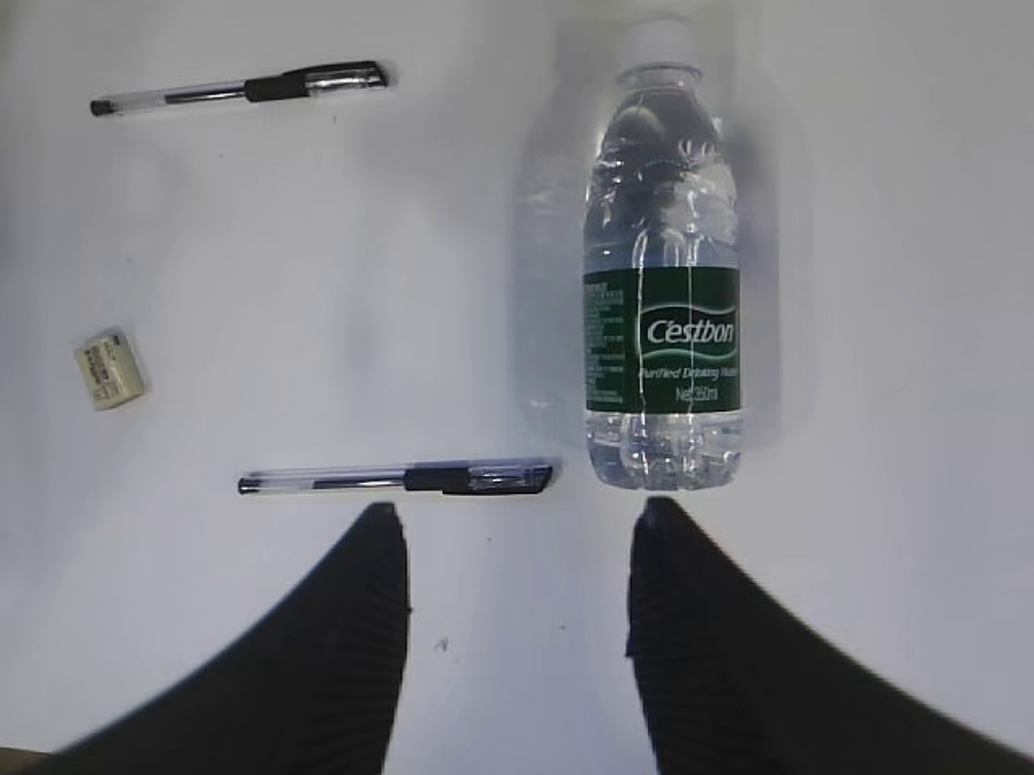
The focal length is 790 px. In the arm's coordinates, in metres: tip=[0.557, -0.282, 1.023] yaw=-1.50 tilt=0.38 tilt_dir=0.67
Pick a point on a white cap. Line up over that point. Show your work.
White cap: pixel (663, 41)
Where the gripper would land: (607, 371)
Offset right in the picture: about 0.018 m
Offset up in the picture: about 0.122 m
Picture right, in the arm's axes = (cos(yaw), sin(yaw)) = (cos(-1.50), sin(-1.50)) = (0.071, -0.997)
Picture up, in the arm's axes = (-sin(yaw), cos(yaw)) = (0.997, 0.071)
Move = offset right * picture right + offset up * picture up = 0.018 * (0.071, -0.997) + 0.122 * (0.997, 0.071) = (0.123, -0.009) m
New position = tip + move = (0.557, -0.282) + (0.123, -0.009) = (0.680, -0.291) m
Distance to move = sqrt(0.123^2 + (-0.009)^2) = 0.123 m
Lined up already (within 0.02 m)? 0.123 >= 0.02, so no
